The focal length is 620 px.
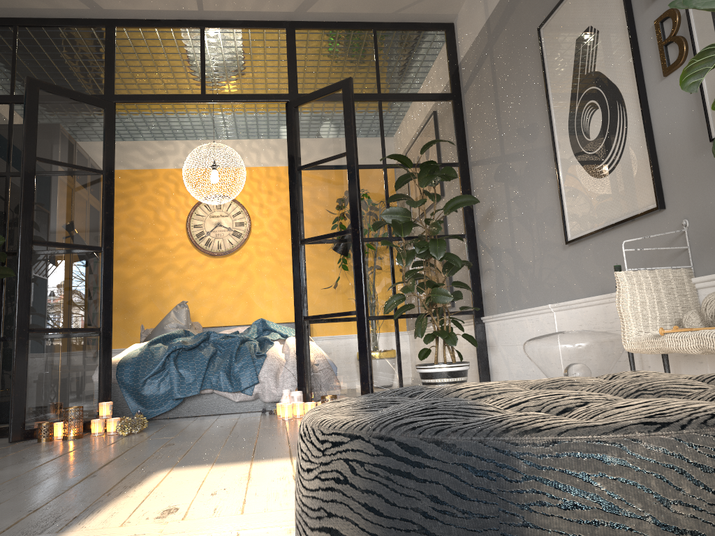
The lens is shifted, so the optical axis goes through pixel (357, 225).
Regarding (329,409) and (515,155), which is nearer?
(329,409)

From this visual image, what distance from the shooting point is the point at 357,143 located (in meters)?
4.76

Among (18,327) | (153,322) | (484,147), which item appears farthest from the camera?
(153,322)

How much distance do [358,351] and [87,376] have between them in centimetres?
178

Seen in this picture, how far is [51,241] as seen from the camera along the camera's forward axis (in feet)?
13.1

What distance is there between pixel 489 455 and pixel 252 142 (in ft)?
23.3

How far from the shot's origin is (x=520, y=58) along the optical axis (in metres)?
3.79

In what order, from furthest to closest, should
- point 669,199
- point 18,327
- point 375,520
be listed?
1. point 18,327
2. point 669,199
3. point 375,520

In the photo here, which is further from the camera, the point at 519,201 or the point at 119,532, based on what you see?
the point at 519,201

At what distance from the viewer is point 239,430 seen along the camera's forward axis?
362 cm

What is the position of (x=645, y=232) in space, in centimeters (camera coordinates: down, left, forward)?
(3, -121, 259)

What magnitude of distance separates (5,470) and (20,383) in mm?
1173

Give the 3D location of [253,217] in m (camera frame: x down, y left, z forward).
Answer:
(-0.10, 1.22, 7.22)

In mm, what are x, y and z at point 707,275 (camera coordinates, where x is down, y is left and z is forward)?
(179, -1267, 2236)

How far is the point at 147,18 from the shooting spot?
472 cm

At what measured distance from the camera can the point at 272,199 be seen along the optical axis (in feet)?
23.9

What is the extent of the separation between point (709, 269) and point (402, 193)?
229cm

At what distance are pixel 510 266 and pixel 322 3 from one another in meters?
2.40

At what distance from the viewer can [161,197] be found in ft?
23.4

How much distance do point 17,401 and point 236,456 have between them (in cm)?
180

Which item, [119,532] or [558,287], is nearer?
[119,532]

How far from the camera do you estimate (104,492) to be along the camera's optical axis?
6.82 ft

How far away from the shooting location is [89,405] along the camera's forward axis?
159 inches
